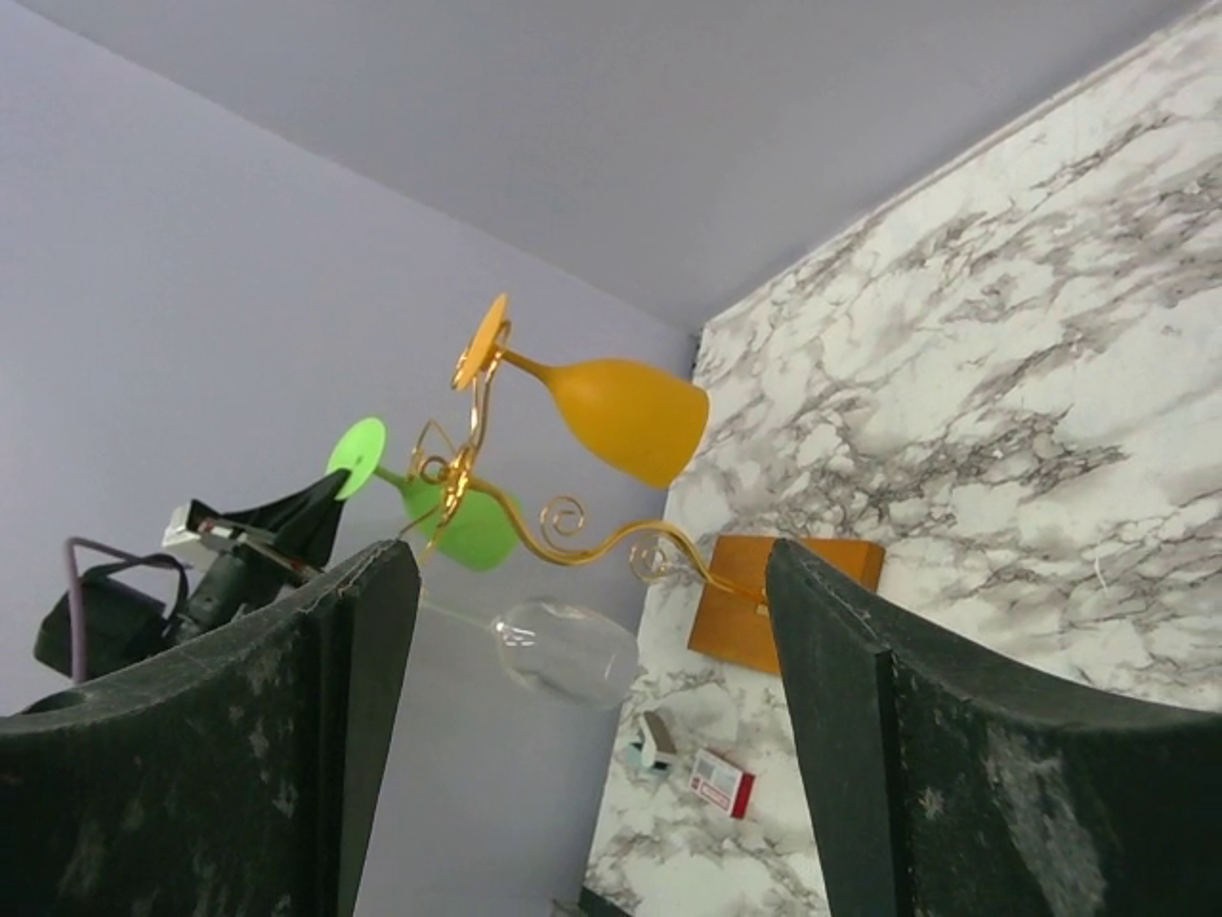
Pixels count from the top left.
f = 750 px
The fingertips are 37.9 cm off the table.
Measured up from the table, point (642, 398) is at 23.3 cm.
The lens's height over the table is 44.0 cm.
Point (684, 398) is 20.1 cm above the table.
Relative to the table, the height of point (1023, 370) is 0.0 cm.
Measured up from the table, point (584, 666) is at 20.5 cm.
